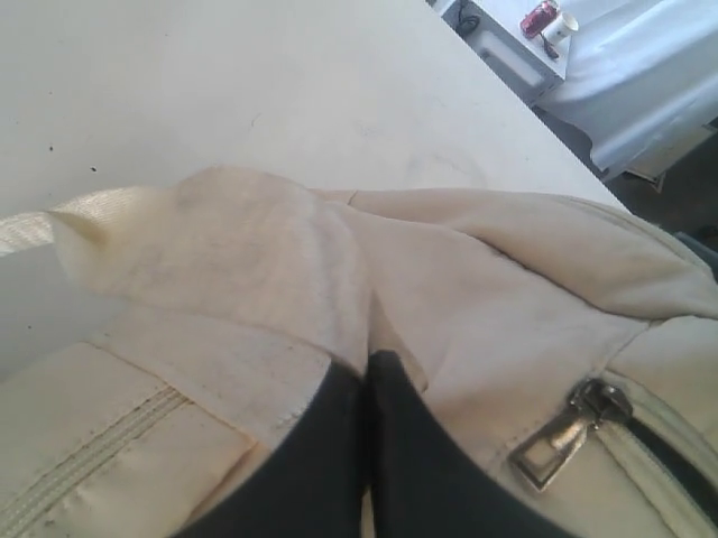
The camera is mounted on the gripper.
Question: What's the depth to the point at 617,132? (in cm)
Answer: Roughly 177.4cm.

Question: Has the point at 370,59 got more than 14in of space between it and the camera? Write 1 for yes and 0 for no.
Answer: 1

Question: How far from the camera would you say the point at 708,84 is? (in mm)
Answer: It's 1593mm away.

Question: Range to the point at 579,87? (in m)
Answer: About 1.710m from the camera.

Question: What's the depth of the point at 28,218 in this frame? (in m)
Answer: About 0.267m from the camera.

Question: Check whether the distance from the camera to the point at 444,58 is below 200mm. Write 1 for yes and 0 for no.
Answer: 0

